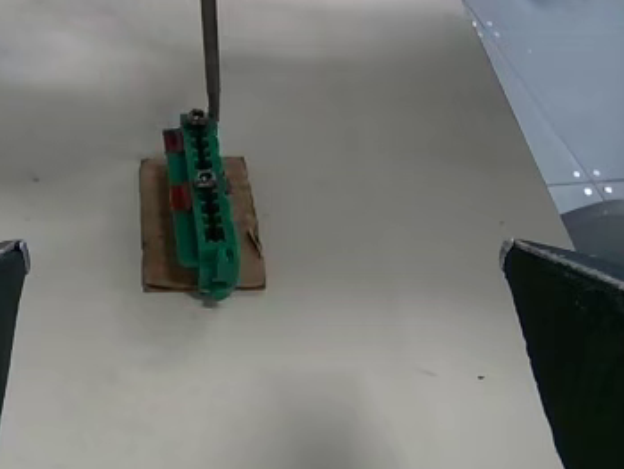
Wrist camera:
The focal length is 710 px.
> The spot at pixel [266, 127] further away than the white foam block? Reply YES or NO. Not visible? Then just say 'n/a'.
n/a
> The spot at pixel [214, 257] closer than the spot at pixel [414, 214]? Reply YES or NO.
YES
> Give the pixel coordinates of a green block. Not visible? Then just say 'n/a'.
[209, 207]
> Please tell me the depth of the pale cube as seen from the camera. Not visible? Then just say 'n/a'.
n/a
